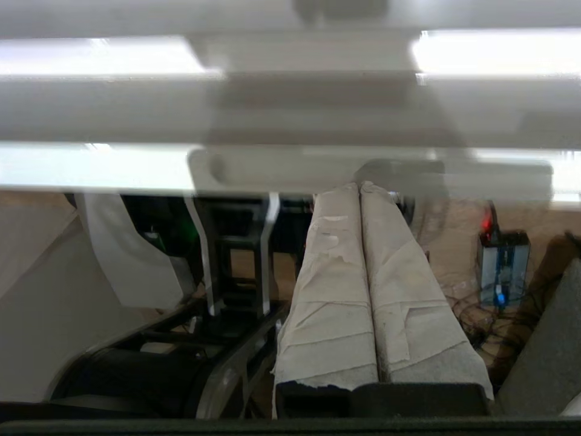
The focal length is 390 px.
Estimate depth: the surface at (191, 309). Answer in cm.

It's 69.8 centimeters away.

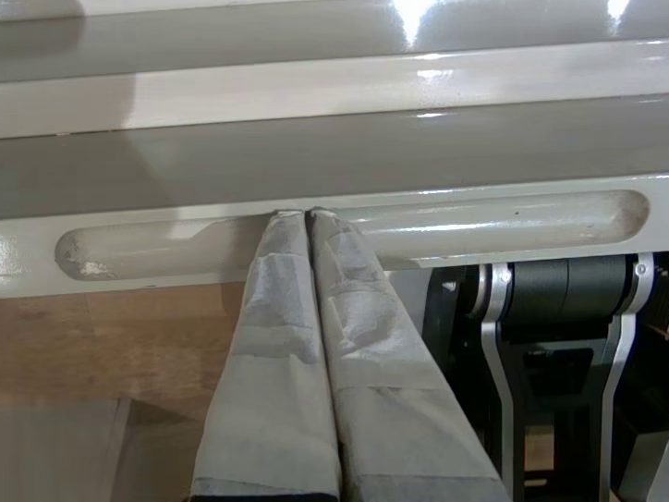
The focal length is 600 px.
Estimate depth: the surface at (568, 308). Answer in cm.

It's 63.1 centimeters away.

